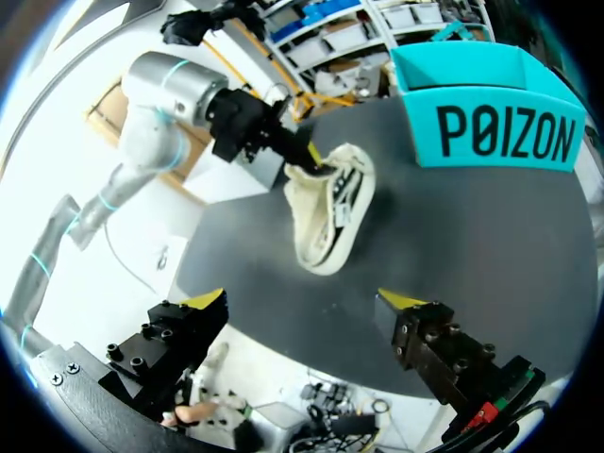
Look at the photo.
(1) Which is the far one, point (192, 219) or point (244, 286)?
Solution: Point (192, 219) lies farther out.
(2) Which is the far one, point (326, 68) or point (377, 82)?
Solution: Point (326, 68) lies farther out.
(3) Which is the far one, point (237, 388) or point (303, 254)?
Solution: Point (237, 388) lies farther out.
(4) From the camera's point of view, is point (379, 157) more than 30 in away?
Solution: No
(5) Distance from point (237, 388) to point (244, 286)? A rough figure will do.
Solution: 50 in
